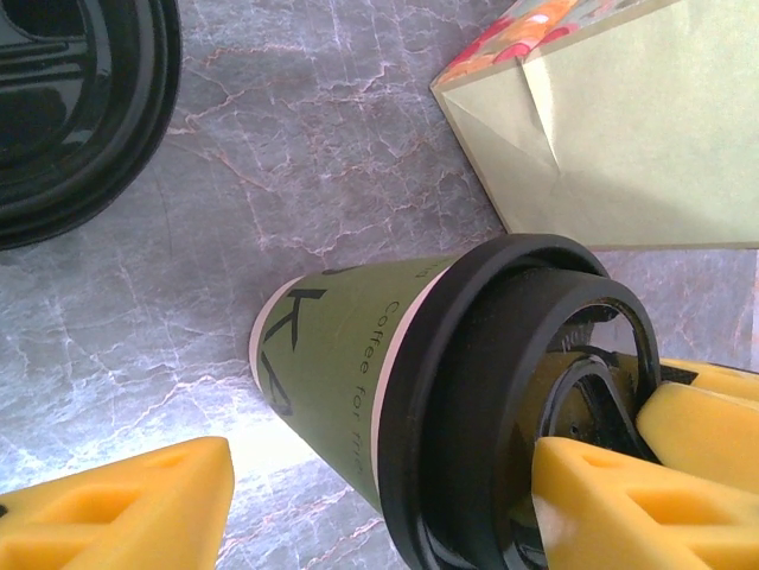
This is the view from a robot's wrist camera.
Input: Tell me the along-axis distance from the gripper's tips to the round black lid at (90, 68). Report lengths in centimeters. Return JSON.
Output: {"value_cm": 4}
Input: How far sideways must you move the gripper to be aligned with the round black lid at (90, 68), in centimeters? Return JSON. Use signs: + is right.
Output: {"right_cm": -7}
